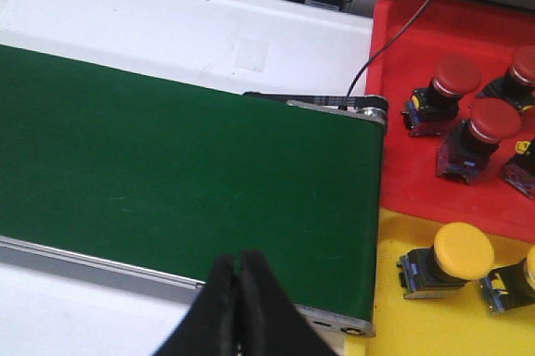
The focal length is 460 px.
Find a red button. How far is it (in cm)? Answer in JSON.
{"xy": [457, 73], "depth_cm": 36.5}
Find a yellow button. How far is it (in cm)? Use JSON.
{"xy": [464, 249], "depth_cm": 29.5}
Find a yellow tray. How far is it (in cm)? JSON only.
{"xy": [435, 347], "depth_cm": 33.9}
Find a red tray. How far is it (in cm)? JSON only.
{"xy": [480, 31], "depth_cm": 47.4}
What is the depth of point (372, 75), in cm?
42.1
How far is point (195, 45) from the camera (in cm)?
47.0
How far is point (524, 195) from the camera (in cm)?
40.0
